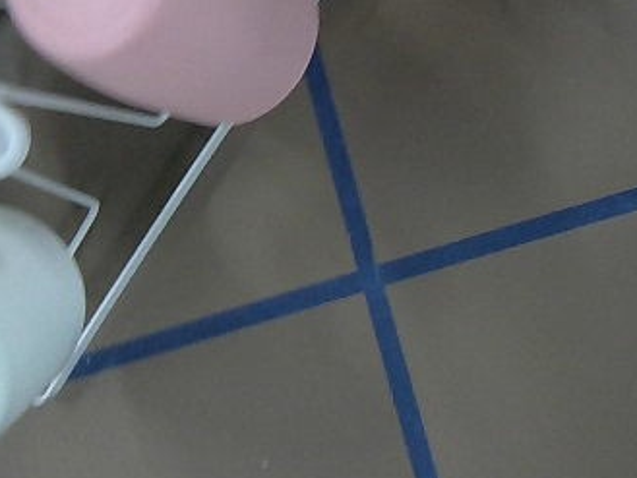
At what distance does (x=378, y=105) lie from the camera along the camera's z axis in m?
0.406

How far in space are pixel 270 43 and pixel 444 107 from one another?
0.389 ft

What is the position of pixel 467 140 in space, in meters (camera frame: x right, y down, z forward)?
(0.067, -0.045, 0.402)

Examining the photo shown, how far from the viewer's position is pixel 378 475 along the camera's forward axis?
0.410 meters

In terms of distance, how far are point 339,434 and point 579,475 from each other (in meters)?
0.108

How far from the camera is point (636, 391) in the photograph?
1.306 ft

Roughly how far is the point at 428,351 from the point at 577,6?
0.560ft

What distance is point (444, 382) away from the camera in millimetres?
406

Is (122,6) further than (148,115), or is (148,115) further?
(148,115)

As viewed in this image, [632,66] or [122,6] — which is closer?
[122,6]

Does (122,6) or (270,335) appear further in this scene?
(270,335)

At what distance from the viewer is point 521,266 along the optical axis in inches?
15.80

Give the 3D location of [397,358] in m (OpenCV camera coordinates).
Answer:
(0.036, 0.053, 0.408)

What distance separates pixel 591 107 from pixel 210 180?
17.6 centimetres

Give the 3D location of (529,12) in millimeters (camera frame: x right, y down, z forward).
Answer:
(96, -103, 398)

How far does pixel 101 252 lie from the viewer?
0.417 metres

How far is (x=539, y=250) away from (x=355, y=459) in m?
0.124

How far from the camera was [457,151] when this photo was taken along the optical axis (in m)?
0.403

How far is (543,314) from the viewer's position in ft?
1.316

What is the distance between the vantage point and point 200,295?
1.361 ft

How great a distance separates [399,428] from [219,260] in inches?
4.33
